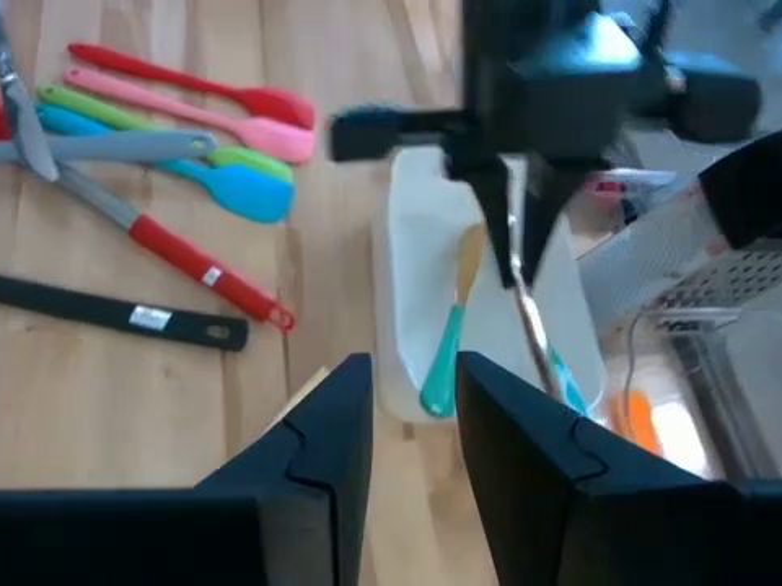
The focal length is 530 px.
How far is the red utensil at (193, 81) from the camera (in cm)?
43.0
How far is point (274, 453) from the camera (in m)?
0.066
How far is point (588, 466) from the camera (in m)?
0.062
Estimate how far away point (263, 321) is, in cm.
37.9
